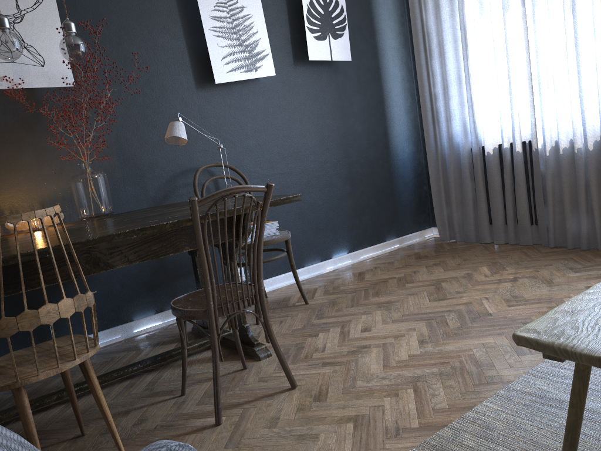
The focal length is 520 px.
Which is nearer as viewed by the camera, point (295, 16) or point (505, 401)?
point (505, 401)

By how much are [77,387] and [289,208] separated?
1917mm

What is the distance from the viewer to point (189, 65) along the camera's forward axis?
3.23 m

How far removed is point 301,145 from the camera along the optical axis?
12.3ft

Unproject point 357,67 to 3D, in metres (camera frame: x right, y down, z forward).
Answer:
(0.44, -1.29, 4.05)

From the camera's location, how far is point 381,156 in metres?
4.24

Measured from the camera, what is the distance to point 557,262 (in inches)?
126

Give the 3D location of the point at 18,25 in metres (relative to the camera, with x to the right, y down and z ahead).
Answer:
(-1.40, -1.04, 2.59)

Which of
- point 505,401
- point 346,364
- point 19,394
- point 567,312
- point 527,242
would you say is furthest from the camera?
point 527,242

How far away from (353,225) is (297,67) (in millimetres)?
1258

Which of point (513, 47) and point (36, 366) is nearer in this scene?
point (36, 366)

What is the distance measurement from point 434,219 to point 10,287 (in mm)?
3559

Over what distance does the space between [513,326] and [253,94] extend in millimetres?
2204

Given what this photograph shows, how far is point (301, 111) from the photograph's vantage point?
375 centimetres

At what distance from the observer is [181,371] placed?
2385 mm

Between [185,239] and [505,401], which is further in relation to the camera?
[185,239]

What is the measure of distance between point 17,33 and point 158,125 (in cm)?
85

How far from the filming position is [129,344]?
9.51ft

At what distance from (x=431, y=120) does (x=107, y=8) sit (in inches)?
98.5

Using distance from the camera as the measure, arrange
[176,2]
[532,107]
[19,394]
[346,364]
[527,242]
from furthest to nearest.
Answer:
[527,242], [532,107], [176,2], [346,364], [19,394]

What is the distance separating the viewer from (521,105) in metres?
3.59

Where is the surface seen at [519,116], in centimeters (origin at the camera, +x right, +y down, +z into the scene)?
(151, -81, 361)

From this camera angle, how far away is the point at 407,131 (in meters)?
4.42
